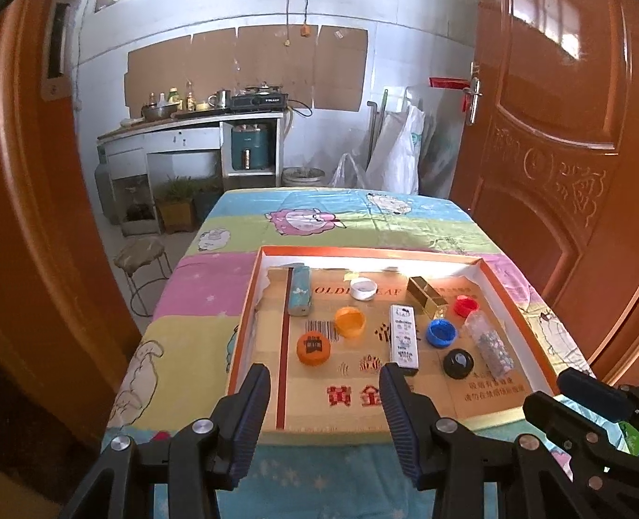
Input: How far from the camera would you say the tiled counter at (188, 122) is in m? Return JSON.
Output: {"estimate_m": 1.36}
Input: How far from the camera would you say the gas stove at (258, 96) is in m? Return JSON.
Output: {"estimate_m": 1.37}
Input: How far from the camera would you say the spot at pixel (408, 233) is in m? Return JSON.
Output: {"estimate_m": 0.47}
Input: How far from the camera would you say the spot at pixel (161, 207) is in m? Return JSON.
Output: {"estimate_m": 1.68}
